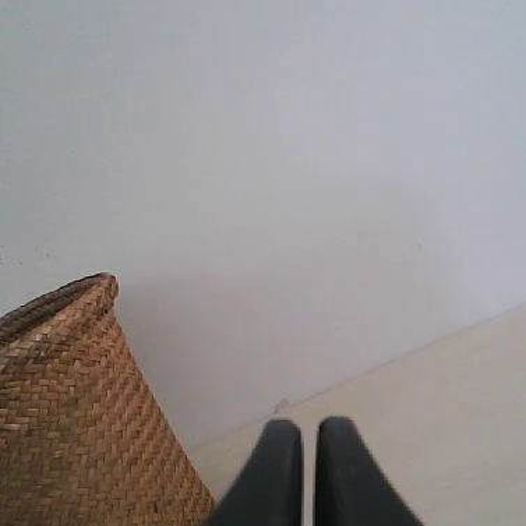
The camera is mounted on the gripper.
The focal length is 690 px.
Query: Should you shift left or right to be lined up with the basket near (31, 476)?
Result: Left.
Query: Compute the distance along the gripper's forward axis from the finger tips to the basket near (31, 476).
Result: Roughly 30.3 centimeters.
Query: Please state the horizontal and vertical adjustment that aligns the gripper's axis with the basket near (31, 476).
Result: Left 18.9 centimeters and down 22.1 centimeters.
